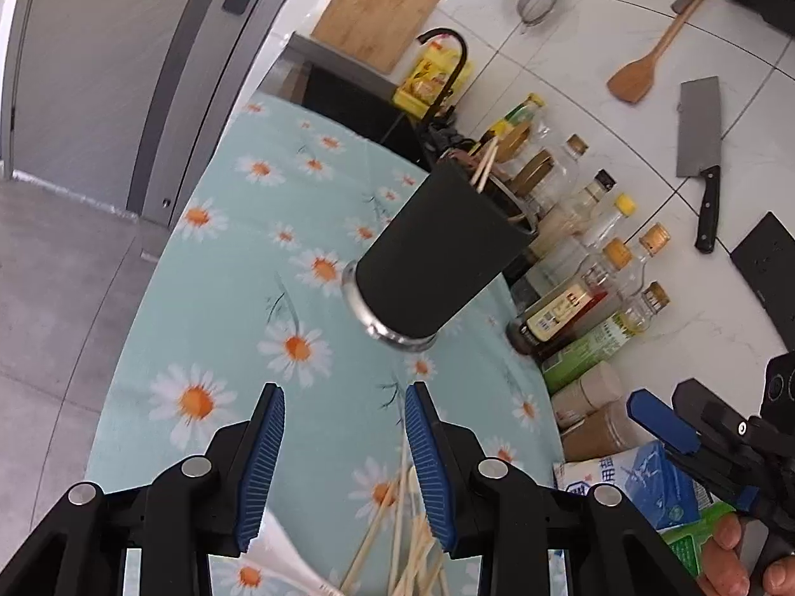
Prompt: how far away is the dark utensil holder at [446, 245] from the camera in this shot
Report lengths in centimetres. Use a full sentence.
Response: Along the camera's viewing axis, the dark utensil holder at [446, 245] is 30.5 centimetres out.

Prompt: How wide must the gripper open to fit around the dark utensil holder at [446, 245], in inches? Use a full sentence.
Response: The real width of the dark utensil holder at [446, 245] is roughly 3.9 inches.

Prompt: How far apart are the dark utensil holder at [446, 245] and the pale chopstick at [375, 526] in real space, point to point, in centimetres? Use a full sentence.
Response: The distance separating the dark utensil holder at [446, 245] and the pale chopstick at [375, 526] is roughly 21.9 centimetres.

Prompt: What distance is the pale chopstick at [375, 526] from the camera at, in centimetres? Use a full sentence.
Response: The pale chopstick at [375, 526] is at a depth of 23.9 centimetres.

